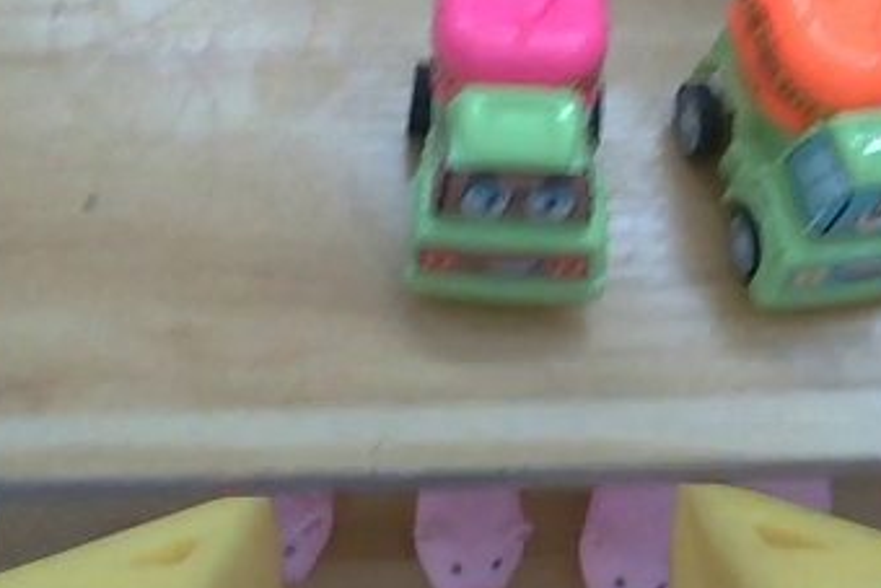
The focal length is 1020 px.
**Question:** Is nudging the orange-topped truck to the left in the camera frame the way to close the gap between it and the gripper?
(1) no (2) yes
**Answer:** (2) yes

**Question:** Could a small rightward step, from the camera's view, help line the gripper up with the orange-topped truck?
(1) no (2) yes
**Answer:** (2) yes

